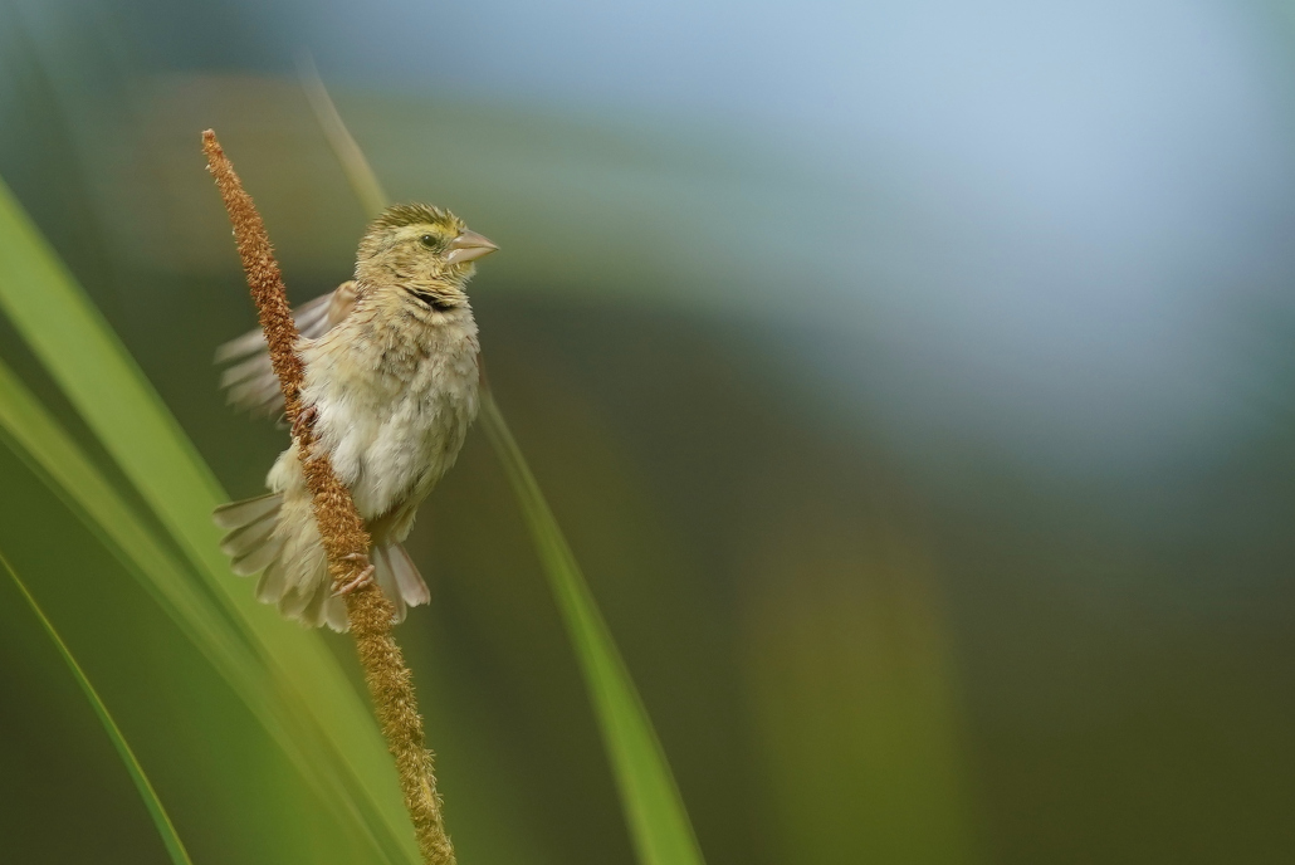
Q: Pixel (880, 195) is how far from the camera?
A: 16.0 inches.
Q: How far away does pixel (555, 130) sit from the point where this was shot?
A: 15.5 inches.
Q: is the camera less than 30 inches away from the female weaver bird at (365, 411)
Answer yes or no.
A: Yes.
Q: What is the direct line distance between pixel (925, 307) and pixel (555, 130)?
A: 5.0 inches.
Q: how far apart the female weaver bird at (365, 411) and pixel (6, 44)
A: 6.1 inches.
